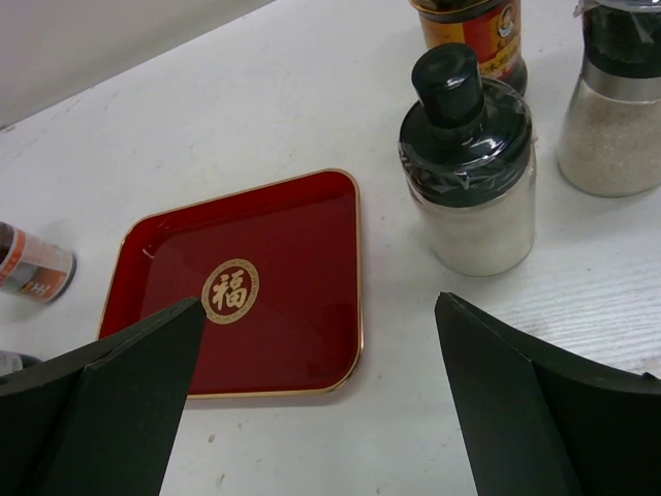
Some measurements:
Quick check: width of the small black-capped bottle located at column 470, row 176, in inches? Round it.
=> 2
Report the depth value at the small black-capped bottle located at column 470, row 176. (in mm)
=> 170
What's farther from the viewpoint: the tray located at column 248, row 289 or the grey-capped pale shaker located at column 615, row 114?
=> tray
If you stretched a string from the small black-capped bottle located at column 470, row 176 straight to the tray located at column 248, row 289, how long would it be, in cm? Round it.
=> 21
